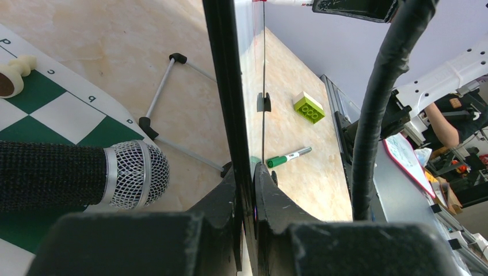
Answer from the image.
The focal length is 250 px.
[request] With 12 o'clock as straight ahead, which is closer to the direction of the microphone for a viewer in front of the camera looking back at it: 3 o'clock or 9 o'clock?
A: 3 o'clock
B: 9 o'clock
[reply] A
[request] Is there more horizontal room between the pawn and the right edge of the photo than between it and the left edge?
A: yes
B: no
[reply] A
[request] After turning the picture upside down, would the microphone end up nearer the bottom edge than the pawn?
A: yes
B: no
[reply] B
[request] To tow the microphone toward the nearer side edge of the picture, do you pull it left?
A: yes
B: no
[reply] A
